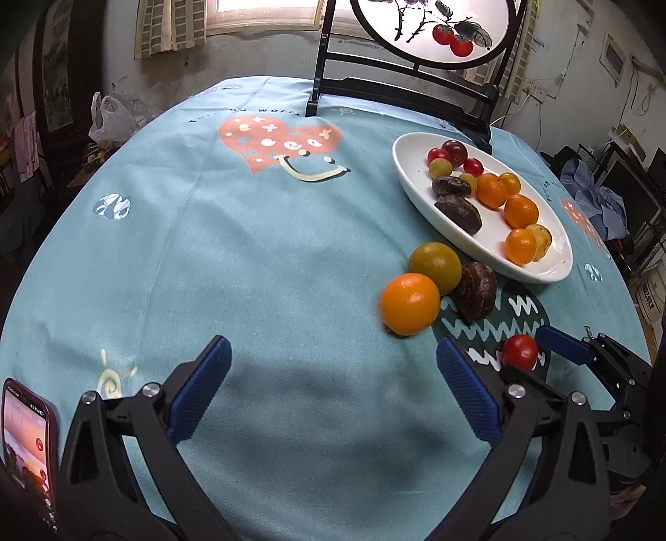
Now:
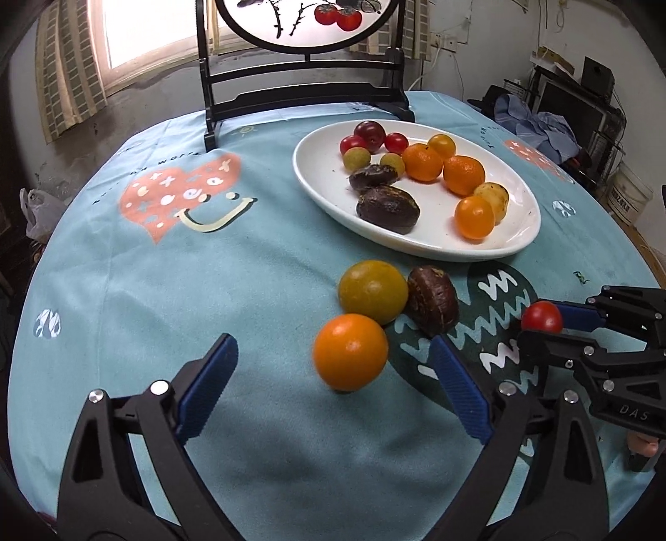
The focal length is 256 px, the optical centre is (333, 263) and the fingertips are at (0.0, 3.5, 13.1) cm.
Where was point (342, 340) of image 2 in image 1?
[409, 291]
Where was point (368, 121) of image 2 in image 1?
[456, 141]
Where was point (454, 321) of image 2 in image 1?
[490, 310]
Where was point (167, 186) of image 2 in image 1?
[268, 131]
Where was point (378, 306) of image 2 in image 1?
[439, 278]
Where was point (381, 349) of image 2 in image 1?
[434, 309]
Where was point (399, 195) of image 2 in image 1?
[470, 207]
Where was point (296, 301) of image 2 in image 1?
[372, 257]
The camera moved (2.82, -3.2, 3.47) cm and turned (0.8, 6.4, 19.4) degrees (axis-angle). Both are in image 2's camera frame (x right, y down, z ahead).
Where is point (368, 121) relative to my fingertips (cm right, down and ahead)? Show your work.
Same point in image 1: (456, 141)
Lens distortion: too large to triangulate
Depth by eye ≈ 27.0 cm
Right of the camera ≈ 4.2 cm
Down from the camera ≈ -17.0 cm
Offset = (right, down, depth) - fingertips = (4.2, -17.0, 27.0) - (0.0, 3.5, 13.1) = (4.2, -20.5, 13.9) cm
Between the fingers? no
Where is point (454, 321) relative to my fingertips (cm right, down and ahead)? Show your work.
Same point in image 1: (490, 310)
Lens distortion: too large to triangulate
Depth by eye ≈ 12.8 cm
Right of the camera ≈ 6.7 cm
Down from the camera ≈ 3.2 cm
Offset = (right, down, depth) - fingertips = (6.7, 3.2, 12.8) - (0.0, 3.5, 13.1) = (6.7, -0.3, -0.3) cm
Between the fingers? no
